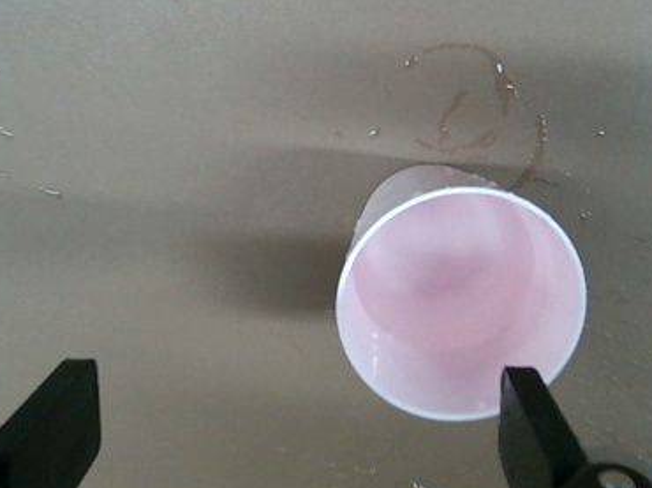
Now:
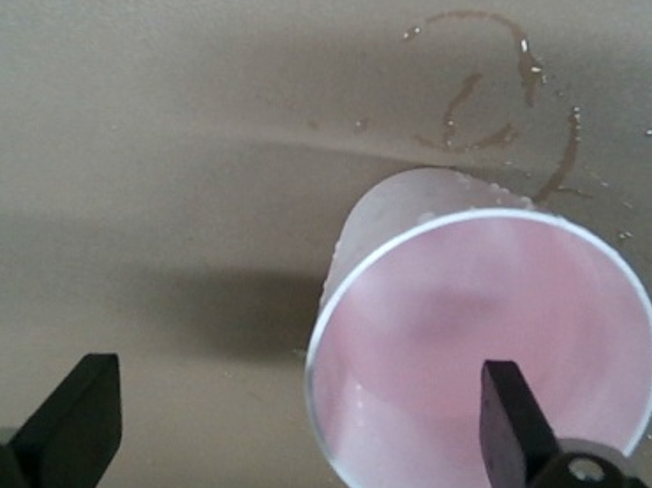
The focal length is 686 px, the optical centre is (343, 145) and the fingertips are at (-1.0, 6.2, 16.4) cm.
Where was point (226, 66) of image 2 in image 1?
[270, 90]
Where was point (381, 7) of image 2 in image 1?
[388, 42]
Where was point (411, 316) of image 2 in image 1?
[417, 280]
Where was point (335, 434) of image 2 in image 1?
[356, 353]
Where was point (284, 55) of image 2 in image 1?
[315, 81]
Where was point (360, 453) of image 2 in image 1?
[377, 366]
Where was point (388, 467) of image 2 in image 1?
[397, 376]
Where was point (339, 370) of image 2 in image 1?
[357, 311]
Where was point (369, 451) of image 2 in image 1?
[384, 366]
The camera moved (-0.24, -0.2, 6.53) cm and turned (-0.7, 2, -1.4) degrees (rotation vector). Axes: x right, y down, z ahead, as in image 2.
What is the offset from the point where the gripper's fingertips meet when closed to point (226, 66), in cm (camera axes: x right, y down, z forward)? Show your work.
Match in image 1: (270, 90)
Lens distortion: small
Without the rotation = (270, 90) rotated by (0.7, -2, 1.4) degrees = (247, 79)
Disparity in x = 247 − 226 = 21 px
Pixels from centre = 247 − 343 = -96 px
Depth = (focal length × move right − pixels from centre × move ahead) / disparity = (686 × (-0.24) − (-96) × 6.53) / 21 = (-164.64 − (-626.88)) / 21 = 462.24 / 21 = 22.0 cm
Right of the camera = (x − centre x) × depth / focal length = (226 − 343) × 22.0 / 686 = -3.8 cm
Down from the camera = (y − centre y) × depth / focal length = (66 − 145) × 22.0 / 686 = -2.5 cm
Offset = (right, down, depth) − fingertips = (-3.8, -2.5, 22.0) − (-1.0, 6.2, 16.4) = (-2.8, -8.7, 5.6) cm
Between the fingers? no
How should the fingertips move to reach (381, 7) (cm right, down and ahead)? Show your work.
Match in image 1: (388, 42)
Lens distortion: small
Without the rotation = (388, 42) rotated by (0.7, -2, 1.4) degrees = (367, 34)
Disparity in y = 34 − 7 = 27 px
Pixels from centre = 34 − 145 = -111 px
Depth = (focal length × move down − pixels from centre × move ahead) / disparity = (686 × (-0.2) − (-111) × 6.53) / 27 = (-137.2 − (-724.83)) / 27 = 587.63 / 27 = 21.8 cm
Right of the camera = (x − centre x) × depth / focal length = (381 − 343) × 21.8 / 686 = 1.2 cm
Down from the camera = (y − centre y) × depth / focal length = (7 − 145) × 21.8 / 686 = -4.4 cm
Offset = (right, down, depth) − fingertips = (1.2, -4.4, 21.8) − (-1.0, 6.2, 16.4) = (2.2, -10.6, 5.4) cm
Between the fingers? no
